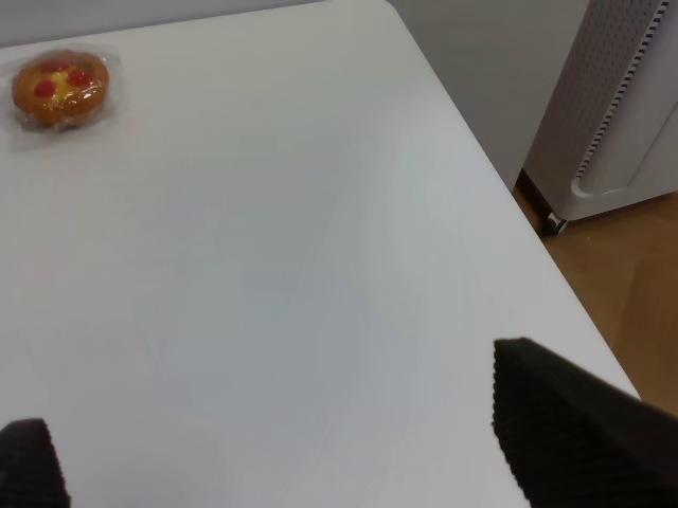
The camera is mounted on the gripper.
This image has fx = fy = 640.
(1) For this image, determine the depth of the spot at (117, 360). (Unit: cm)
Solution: 34.3 cm
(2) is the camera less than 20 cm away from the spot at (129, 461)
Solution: no
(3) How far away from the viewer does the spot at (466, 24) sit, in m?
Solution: 0.698 m
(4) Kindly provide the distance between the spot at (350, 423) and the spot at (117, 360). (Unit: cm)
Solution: 12.9 cm
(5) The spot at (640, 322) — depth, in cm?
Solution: 126.9 cm
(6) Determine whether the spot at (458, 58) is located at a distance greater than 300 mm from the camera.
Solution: yes
